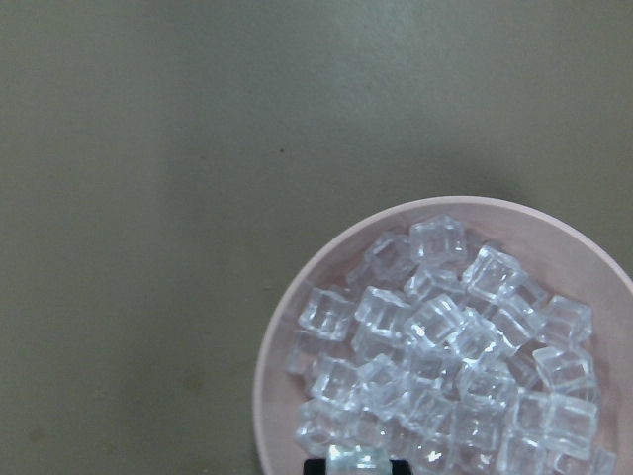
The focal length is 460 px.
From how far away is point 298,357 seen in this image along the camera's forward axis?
0.260 meters

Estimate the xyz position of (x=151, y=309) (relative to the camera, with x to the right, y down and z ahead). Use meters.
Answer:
(-0.116, 0.051, 0.319)

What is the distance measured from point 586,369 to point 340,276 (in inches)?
5.67

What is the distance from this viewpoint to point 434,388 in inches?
9.80

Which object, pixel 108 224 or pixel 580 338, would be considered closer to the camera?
pixel 580 338

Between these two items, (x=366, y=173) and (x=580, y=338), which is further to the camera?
(x=366, y=173)

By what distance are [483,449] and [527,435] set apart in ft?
0.081

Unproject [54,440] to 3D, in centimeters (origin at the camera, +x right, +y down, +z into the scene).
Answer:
(-18.3, 14.3, 31.8)

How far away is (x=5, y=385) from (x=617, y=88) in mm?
475

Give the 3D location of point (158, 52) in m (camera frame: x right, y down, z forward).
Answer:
(-0.112, -0.129, 0.322)

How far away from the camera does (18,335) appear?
32.0cm

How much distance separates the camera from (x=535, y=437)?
24.5 cm

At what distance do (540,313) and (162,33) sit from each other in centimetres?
30.6

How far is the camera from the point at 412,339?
249 millimetres

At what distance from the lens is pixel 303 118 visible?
1.050ft

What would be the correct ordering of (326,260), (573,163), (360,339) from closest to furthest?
(326,260), (360,339), (573,163)

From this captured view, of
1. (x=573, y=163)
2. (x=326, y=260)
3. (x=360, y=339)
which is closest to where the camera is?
(x=326, y=260)

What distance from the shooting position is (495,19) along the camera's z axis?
1.045ft

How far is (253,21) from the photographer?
0.321 m

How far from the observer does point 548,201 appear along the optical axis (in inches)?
12.46

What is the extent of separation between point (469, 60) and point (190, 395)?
303 millimetres

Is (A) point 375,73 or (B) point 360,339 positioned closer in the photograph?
(B) point 360,339

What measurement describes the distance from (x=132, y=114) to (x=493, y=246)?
255mm
